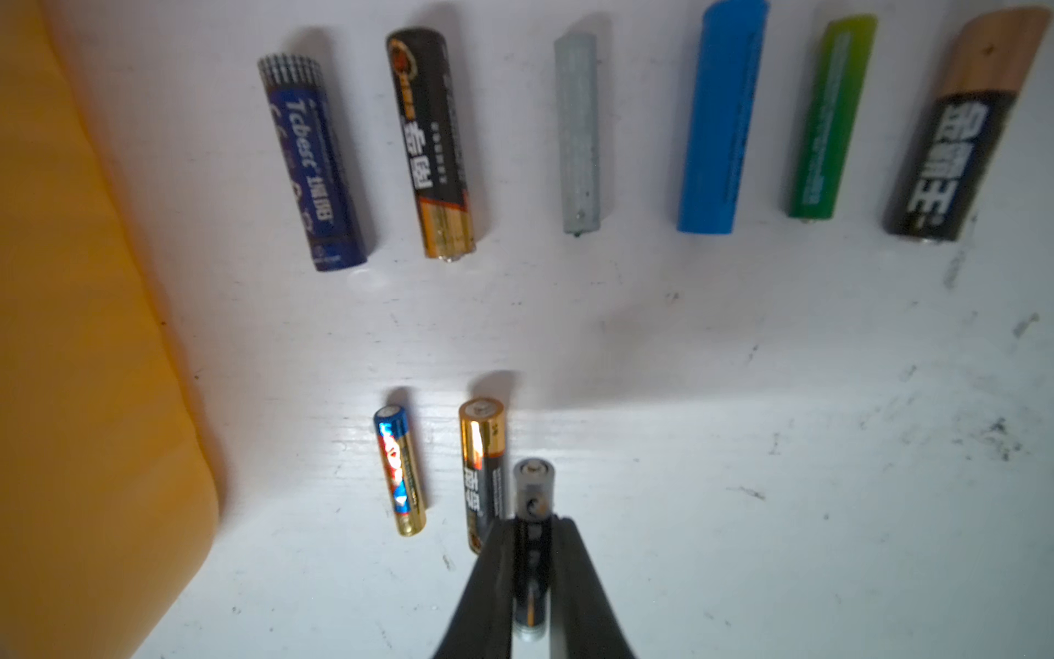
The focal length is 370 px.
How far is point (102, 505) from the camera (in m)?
0.086
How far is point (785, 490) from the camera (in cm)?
13.0
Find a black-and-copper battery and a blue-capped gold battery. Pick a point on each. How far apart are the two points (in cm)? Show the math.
Black-and-copper battery: at (419, 60), depth ≈ 8.3 cm
Blue-capped gold battery: at (390, 419), depth ≈ 11.4 cm
Difference in the image plane ≈ 8.4 cm
Depth difference = 11.4 - 8.3 = 3.1 cm
Distance = √(difference in the image plane² + depth difference²) = √(8.4² + 3.1²) = 9.0 cm
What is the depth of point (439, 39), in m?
0.084
